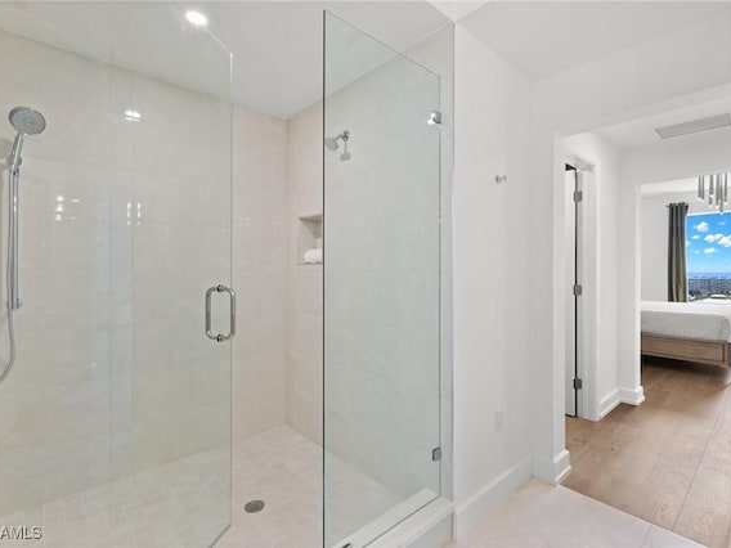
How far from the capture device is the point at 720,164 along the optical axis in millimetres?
3324

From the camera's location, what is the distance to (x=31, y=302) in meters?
1.78

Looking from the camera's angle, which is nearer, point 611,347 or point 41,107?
point 41,107

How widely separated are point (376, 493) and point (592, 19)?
2334 millimetres

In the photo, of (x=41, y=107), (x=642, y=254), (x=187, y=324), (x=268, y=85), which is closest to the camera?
(x=41, y=107)

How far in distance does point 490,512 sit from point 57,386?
222 cm

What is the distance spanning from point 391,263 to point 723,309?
15.9 ft

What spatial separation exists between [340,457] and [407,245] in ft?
3.14

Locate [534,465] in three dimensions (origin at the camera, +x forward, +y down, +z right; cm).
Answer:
(235, 115, 102)

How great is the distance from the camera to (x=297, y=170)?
2891 mm

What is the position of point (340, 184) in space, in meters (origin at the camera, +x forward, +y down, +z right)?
(1.62, -0.37, -0.11)

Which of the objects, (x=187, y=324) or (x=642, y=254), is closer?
(x=187, y=324)

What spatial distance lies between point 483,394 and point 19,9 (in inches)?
102

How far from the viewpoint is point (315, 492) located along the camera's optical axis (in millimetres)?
2153

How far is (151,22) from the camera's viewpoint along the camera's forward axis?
178cm

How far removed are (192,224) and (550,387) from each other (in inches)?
87.8

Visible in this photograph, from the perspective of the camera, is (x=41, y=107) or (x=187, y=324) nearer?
(x=41, y=107)

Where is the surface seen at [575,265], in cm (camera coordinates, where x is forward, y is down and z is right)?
(333, -7, 179)

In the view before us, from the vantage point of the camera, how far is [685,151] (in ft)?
11.5

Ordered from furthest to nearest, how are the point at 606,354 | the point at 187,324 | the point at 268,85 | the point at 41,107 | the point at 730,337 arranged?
the point at 730,337
the point at 606,354
the point at 268,85
the point at 187,324
the point at 41,107

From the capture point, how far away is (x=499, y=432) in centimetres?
214

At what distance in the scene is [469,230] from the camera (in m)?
1.95

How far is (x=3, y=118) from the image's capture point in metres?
1.45
